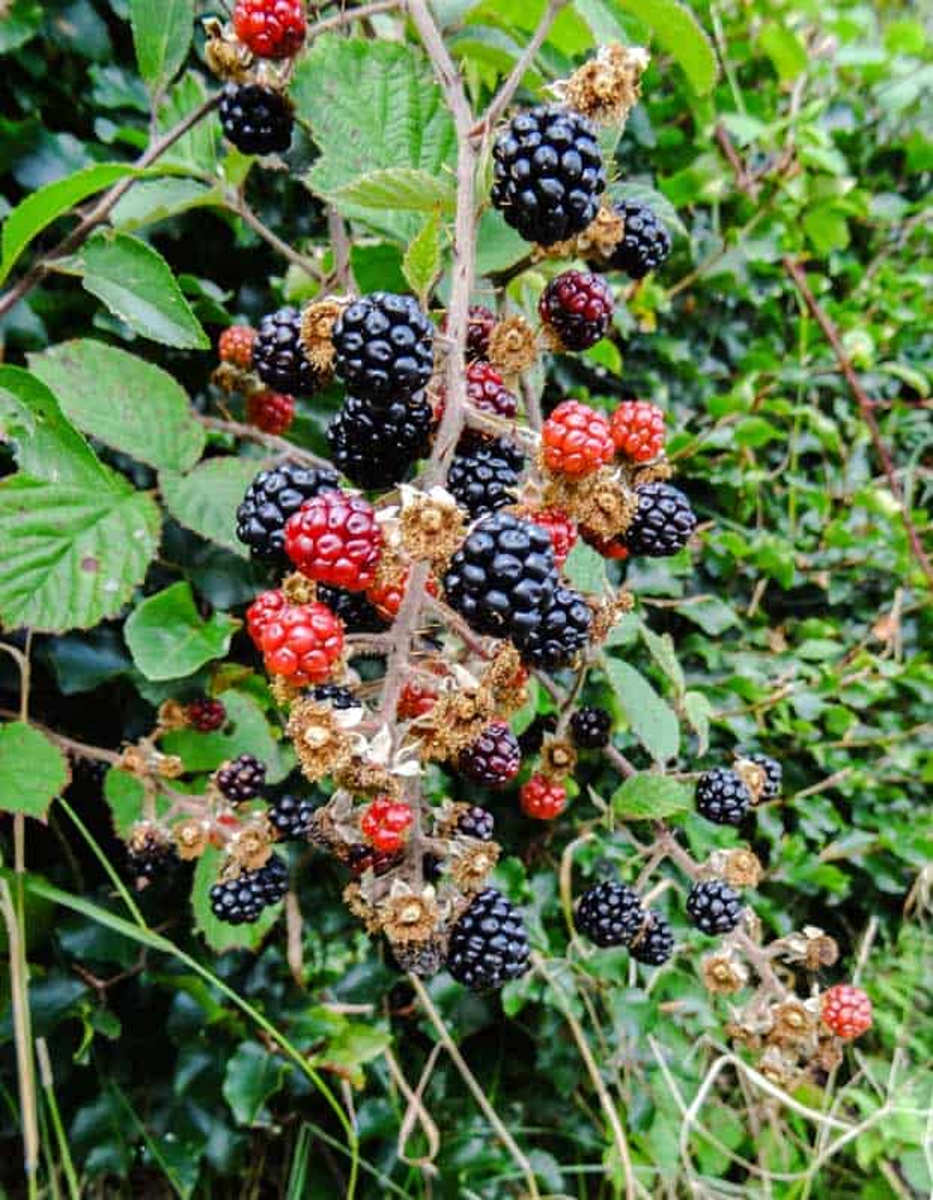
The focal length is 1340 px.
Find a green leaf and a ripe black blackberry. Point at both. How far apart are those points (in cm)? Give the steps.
Green leaf: at (373, 125), depth ≈ 23.5 cm
Ripe black blackberry: at (548, 173), depth ≈ 19.3 cm
Gap across the image ≈ 3.5 cm
Depth gap = 23.5 - 19.3 = 4.2 cm
Total distance = √(gap across the image² + depth gap²) = √(3.5² + 4.2²) = 5.5 cm
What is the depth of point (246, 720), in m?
0.292
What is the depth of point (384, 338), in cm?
18.9
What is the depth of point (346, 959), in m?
0.340
